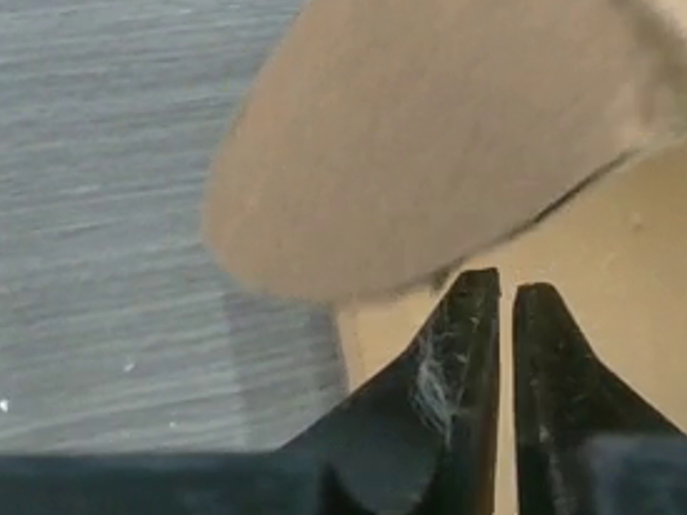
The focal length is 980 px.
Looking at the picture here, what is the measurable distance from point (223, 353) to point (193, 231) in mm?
41

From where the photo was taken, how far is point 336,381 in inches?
12.79

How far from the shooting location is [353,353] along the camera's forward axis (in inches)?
12.71

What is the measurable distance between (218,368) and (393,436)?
0.239 m

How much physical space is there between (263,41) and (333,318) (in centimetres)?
9.7

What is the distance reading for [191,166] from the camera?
1.088ft

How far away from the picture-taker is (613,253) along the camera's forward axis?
336mm

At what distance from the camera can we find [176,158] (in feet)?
1.087

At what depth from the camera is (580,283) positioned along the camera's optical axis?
13.15 inches

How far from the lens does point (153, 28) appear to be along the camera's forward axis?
1.106 ft

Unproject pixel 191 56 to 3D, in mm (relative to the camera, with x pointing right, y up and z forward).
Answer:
(-50, 68, 337)

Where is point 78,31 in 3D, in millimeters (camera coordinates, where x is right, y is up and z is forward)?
(-86, 75, 335)

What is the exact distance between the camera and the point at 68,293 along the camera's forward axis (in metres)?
0.323

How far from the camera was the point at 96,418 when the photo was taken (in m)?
0.319

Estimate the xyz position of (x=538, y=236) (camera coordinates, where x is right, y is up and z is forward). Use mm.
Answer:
(67, 7, 335)

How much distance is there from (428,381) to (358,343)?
0.222 meters
